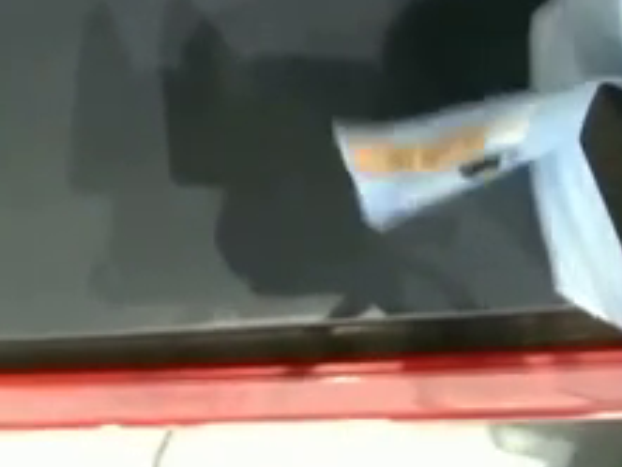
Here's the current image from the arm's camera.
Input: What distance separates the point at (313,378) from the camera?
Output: I'd say 23.4 centimetres.
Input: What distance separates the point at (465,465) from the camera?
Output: I'd say 114.8 centimetres.
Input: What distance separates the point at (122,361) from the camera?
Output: I'd say 24.0 centimetres.
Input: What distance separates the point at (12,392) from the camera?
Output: I'd say 24.0 centimetres.
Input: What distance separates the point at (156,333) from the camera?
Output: I'd say 23.2 centimetres.
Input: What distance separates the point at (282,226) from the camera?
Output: I'd say 23.0 centimetres.
